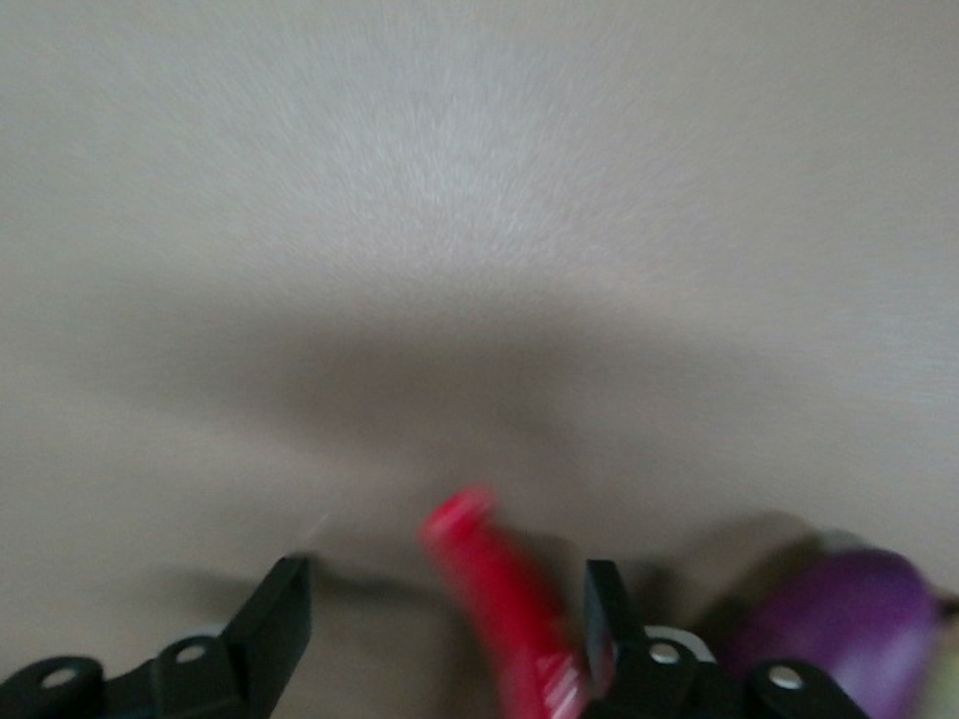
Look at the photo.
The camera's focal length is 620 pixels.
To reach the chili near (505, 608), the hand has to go right.
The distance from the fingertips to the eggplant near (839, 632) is 0.093 m.
